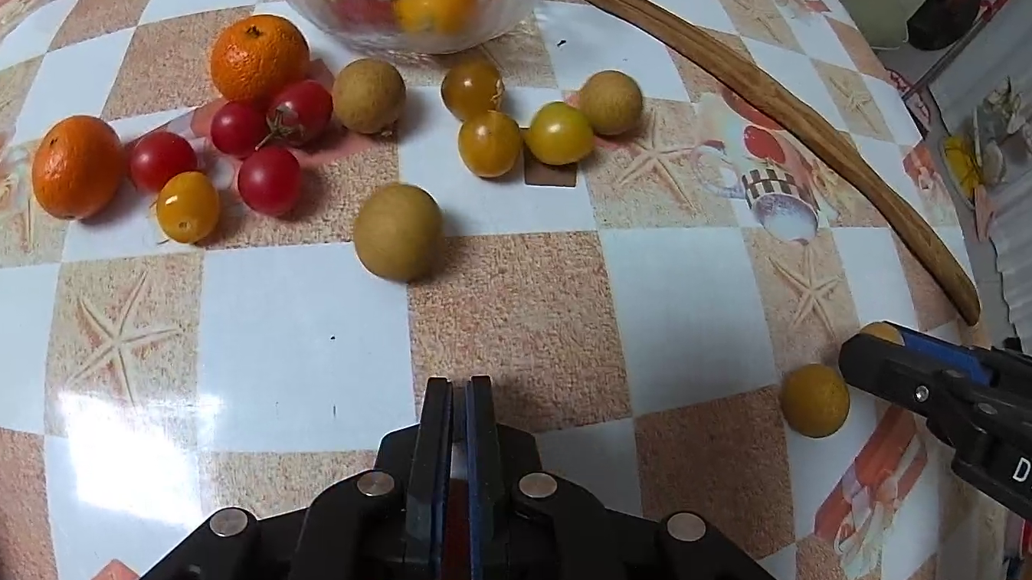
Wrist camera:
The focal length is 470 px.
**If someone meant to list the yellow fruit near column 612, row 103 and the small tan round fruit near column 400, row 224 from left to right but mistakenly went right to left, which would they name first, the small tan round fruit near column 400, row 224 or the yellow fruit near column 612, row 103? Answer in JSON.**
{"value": "the yellow fruit"}

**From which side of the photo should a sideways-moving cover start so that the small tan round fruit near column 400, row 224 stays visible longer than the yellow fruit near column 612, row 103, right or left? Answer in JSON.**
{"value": "right"}

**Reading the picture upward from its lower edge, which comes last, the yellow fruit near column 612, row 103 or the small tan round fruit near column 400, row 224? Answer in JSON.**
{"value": "the yellow fruit"}

